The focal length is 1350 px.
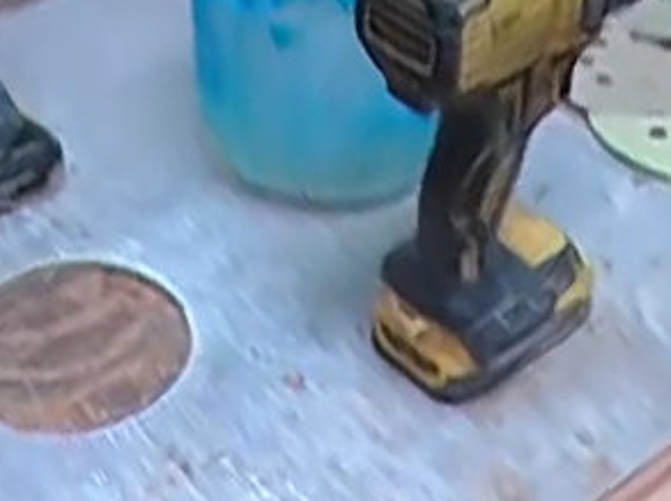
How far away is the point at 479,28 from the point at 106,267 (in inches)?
10.85

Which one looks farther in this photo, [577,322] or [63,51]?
[63,51]

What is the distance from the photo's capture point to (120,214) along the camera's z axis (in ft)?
2.325

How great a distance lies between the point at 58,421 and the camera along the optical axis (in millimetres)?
624

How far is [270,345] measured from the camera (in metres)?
0.660

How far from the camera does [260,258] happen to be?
71.6 centimetres

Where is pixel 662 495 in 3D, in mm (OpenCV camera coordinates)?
(134, 100, 568)

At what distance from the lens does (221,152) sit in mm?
736

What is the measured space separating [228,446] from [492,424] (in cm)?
12.2

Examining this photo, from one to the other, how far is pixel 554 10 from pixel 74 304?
297 millimetres

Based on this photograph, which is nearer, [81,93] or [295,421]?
[295,421]

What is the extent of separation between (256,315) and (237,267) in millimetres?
42

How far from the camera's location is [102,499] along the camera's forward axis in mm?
585

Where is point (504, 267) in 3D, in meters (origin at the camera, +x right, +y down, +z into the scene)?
(0.076, 0.008, 0.619)

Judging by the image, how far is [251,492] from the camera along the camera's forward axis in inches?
23.34

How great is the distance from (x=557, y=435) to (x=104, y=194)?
0.917 ft

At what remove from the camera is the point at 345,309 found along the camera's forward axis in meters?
0.676

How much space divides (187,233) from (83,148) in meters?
0.081

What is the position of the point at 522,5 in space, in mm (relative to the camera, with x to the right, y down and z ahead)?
(69, -91, 509)

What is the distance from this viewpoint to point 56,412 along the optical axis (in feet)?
2.063

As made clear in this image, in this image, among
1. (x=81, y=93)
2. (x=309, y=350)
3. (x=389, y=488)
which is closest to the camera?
(x=389, y=488)

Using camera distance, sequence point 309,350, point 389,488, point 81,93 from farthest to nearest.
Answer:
point 81,93 > point 309,350 > point 389,488
